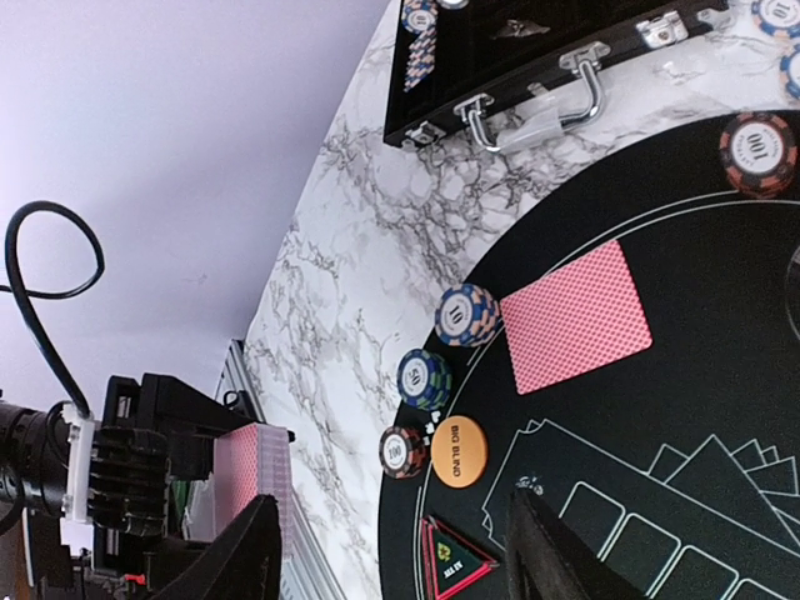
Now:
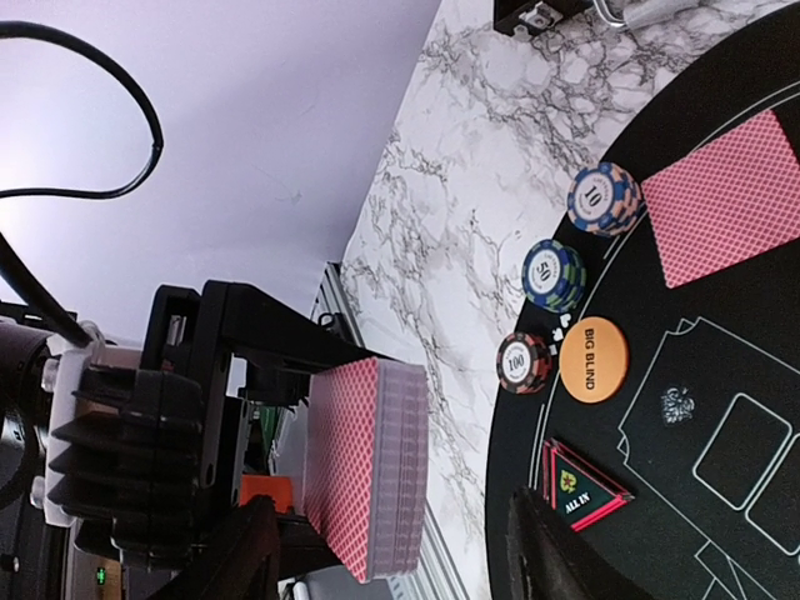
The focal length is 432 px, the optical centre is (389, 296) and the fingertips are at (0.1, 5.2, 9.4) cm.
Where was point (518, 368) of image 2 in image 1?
[396, 456]
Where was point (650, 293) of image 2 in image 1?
[505, 397]
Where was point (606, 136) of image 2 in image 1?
[474, 254]
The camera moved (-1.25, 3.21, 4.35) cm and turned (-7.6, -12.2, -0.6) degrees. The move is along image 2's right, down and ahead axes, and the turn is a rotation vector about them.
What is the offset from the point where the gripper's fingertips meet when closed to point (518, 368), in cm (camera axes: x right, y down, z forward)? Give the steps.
Same point in image 1: (396, 456)
Lens distortion: too large to triangulate
Depth by eye: about 26.6 cm
Right of the camera: about 8.2 cm
Down from the camera: about 4.6 cm
From the fingertips = (right, down, depth) - fingertips = (8.2, 4.6, 26.6) - (0.1, 5.2, 9.4) = (8.1, -0.6, 17.2) cm
Would closing now pinch that exact spot? no
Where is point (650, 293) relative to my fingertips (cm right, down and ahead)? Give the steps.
Same point in image 1: (505, 397)
Lens distortion: too large to triangulate
Depth by eye: about 19.9 cm
Right of the camera: about 13.7 cm
Down from the camera: about -0.2 cm
From the fingertips = (right, down, depth) - fingertips = (13.7, -0.2, 19.9) - (0.1, 5.2, 9.4) = (13.6, -5.4, 10.5) cm
Would closing now pinch that exact spot? no
